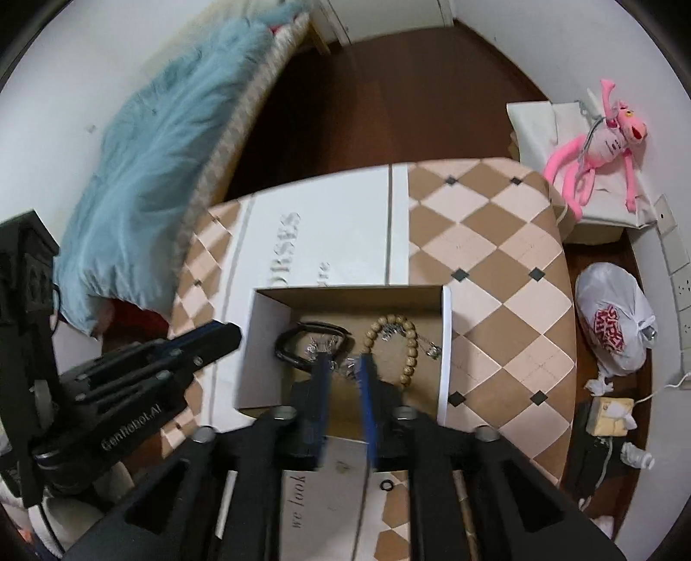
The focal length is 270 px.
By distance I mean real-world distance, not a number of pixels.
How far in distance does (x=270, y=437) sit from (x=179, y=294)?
441 millimetres

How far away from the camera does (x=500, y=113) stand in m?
0.773

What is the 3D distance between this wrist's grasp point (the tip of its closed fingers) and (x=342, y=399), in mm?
141

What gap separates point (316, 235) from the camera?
0.326 metres

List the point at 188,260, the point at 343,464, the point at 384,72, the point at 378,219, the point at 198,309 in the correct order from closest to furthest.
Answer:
1. the point at 343,464
2. the point at 378,219
3. the point at 198,309
4. the point at 188,260
5. the point at 384,72

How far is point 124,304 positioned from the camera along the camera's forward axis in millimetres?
521

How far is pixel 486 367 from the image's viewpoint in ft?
0.697

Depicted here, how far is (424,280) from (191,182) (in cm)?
53.1

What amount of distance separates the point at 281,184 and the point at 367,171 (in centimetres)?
84.6

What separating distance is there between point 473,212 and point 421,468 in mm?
275

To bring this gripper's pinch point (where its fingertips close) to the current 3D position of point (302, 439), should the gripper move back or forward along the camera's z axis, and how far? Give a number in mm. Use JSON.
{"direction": "back", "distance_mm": 63}

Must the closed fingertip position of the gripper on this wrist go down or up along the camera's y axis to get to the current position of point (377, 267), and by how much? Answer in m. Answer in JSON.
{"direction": "up", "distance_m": 0.064}

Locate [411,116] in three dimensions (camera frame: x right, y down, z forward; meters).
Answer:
(0.289, -0.750, 0.923)

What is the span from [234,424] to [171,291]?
0.290 meters

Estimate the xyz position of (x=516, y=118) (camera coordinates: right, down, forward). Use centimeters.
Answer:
(50.2, -50.7, 52.4)

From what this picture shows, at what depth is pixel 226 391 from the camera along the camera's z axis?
0.310 m

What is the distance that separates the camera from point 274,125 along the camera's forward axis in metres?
1.259

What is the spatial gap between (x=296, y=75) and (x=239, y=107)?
1.346 m

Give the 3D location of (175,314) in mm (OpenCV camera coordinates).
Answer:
(-291, 37, 396)

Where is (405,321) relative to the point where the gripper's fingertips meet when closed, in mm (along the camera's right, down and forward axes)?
(58, -10, 118)

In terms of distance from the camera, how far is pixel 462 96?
864 millimetres

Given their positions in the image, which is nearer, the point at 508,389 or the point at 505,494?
the point at 505,494

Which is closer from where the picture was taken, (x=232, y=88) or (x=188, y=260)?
(x=188, y=260)

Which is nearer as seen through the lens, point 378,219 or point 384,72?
point 378,219

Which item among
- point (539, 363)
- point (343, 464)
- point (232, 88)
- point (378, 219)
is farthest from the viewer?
point (232, 88)

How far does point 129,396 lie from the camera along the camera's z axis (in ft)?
0.255

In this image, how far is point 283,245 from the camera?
34.3cm
